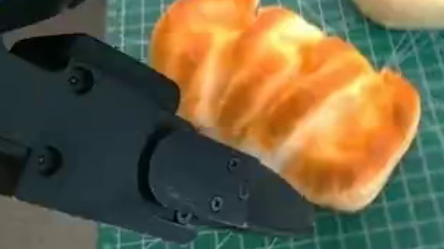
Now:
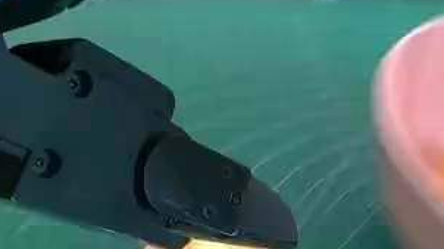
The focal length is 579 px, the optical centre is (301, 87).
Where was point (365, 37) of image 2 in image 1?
out of view
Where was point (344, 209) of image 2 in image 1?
out of view
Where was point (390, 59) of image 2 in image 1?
out of view
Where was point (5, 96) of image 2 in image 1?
on the gripper
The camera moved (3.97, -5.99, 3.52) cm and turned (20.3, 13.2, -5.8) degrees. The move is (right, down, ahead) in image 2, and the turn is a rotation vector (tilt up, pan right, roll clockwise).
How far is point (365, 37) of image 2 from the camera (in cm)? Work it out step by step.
Same point in image 1: out of view, so can't triangulate
Depth ≈ 46.3 cm
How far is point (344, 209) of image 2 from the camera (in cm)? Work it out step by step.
Same point in image 1: out of view, so can't triangulate
Depth ≈ 32.3 cm
